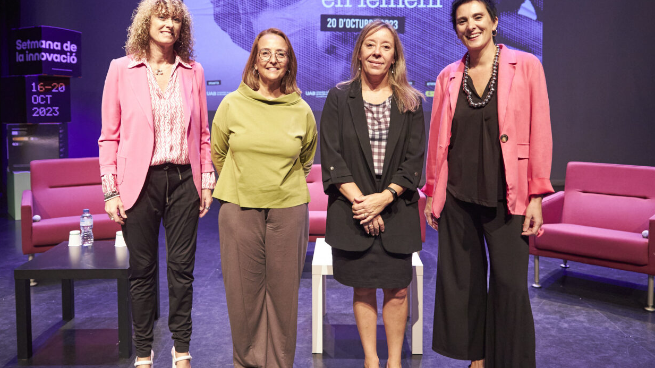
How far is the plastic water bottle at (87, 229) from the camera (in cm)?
316.2
